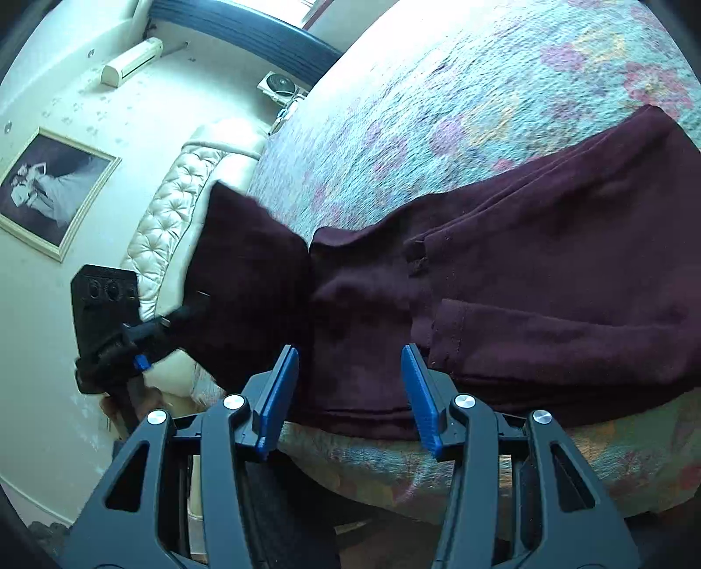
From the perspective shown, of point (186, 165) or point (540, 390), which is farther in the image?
point (186, 165)

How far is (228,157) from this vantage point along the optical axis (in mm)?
1482

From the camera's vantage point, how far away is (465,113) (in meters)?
0.253

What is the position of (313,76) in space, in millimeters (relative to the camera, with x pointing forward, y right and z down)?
(2241, -372, -2286)

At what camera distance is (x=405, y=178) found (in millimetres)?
316

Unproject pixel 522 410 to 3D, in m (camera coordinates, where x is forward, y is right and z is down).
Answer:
(0.119, 0.101, 0.072)

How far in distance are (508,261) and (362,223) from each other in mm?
231

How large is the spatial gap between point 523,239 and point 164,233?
5.100ft

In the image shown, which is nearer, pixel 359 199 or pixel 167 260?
pixel 359 199

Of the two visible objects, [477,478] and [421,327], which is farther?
[421,327]

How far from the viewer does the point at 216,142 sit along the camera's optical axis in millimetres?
1470

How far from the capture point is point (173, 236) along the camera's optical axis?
121.0 cm

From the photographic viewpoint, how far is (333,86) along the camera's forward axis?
2.939 feet

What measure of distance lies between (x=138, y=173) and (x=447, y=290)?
6.960 feet

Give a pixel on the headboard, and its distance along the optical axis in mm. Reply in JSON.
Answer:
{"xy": [175, 219], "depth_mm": 1249}

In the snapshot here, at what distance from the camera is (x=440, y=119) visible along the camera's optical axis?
0.953 feet

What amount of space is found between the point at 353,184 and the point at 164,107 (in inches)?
96.64

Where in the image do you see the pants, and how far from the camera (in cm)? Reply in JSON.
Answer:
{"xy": [548, 280], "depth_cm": 13.7}

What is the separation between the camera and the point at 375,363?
9.24 inches
